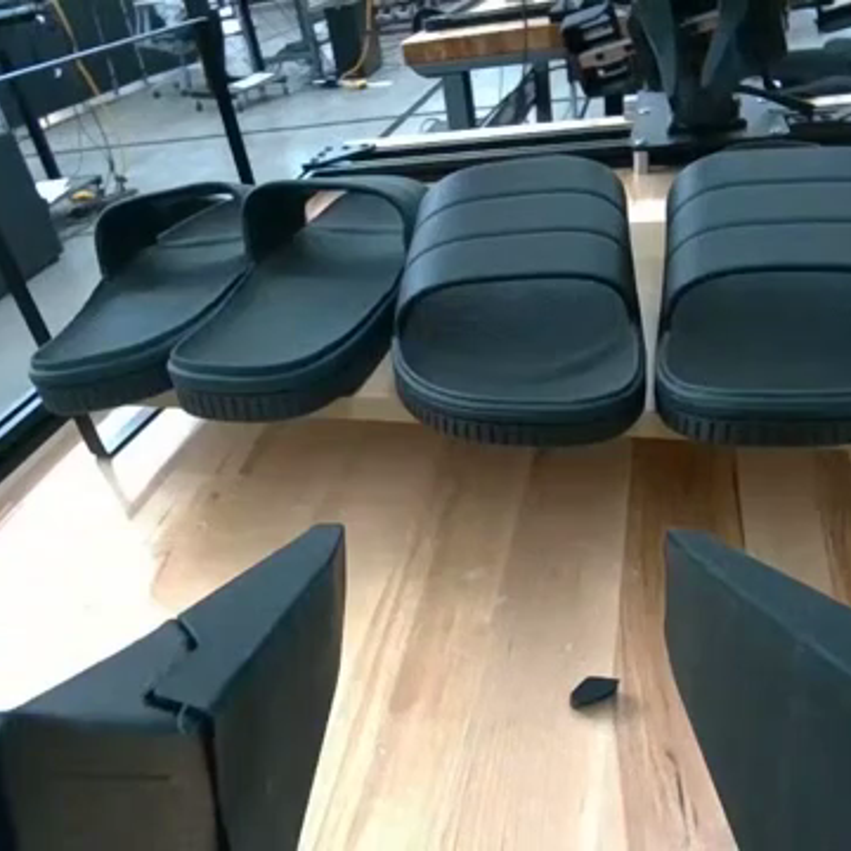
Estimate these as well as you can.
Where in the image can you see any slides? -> <528, 299>
